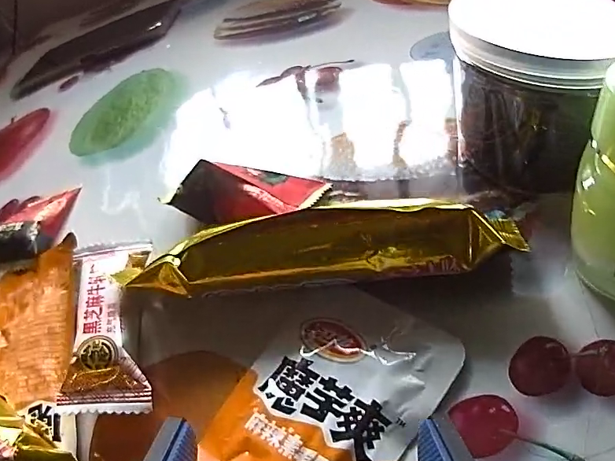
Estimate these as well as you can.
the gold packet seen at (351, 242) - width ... 0.023 metres
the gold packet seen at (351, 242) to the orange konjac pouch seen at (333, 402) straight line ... 0.048 metres
